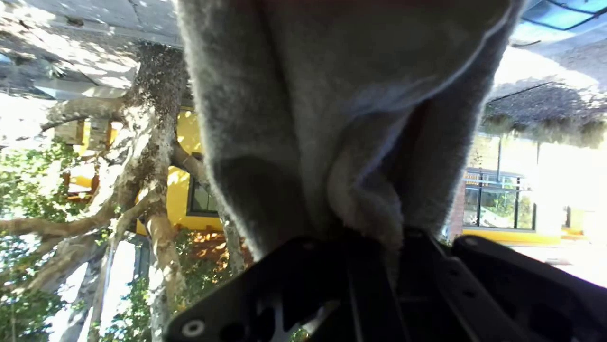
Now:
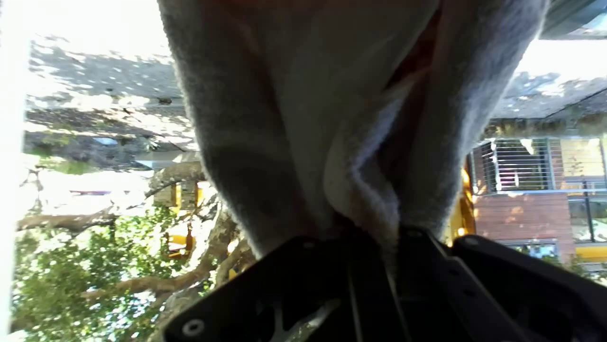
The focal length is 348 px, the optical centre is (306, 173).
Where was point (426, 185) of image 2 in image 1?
moved
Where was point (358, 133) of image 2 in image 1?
moved
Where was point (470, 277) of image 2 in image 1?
on the gripper
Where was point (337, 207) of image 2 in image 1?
moved
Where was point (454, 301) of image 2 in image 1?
on the gripper
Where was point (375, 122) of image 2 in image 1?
moved
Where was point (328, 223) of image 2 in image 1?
moved
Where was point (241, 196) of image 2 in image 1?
moved
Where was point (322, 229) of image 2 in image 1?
moved
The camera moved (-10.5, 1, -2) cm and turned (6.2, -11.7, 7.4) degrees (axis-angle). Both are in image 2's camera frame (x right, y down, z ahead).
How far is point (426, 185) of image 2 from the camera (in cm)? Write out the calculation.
Same point in image 1: it moved, so can't triangulate
Depth by eye ≈ 12.3 cm
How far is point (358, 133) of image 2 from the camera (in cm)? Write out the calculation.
Same point in image 1: it moved, so can't triangulate
Depth by eye ≈ 11.4 cm
